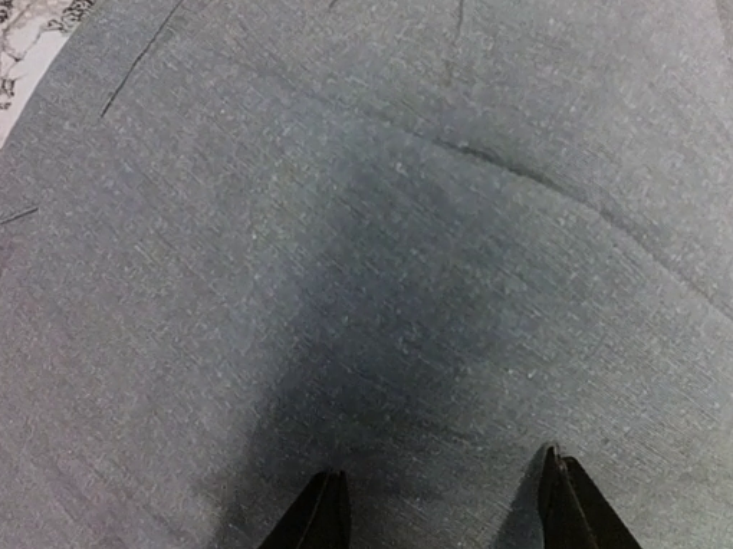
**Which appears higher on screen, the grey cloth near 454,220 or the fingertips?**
the grey cloth near 454,220

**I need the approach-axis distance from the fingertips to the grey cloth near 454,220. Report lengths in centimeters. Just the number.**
4.1

